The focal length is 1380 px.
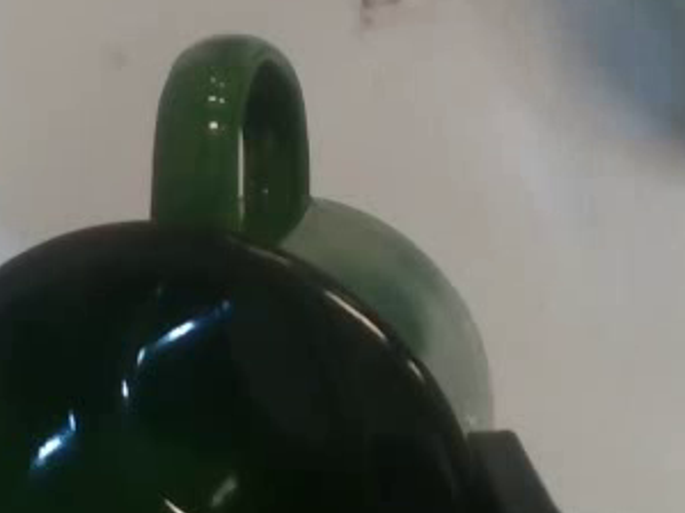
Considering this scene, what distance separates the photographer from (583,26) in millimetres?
356

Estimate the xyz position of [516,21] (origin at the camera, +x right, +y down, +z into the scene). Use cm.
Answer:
(4.3, -5.9, 35.8)

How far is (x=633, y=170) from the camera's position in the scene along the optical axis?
352mm

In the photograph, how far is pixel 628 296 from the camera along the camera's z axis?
0.35 meters

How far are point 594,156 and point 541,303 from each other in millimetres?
39

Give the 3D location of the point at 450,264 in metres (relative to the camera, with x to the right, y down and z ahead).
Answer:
(0.027, 0.002, 0.355)

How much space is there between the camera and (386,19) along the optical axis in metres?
0.36

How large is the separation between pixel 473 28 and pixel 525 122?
0.03 metres

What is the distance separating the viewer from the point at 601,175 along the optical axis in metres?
0.35

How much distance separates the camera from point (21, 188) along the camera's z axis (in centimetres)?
37.2

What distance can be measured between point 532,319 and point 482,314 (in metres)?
0.01

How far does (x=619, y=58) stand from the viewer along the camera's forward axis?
354 mm

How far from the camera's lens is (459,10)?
36.0 centimetres

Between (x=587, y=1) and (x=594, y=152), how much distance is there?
0.124 feet

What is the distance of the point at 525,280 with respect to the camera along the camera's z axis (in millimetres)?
353

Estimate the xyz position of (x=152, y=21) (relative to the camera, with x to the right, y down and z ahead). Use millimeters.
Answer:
(-51, -63, 371)

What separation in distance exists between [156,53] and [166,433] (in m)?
0.17
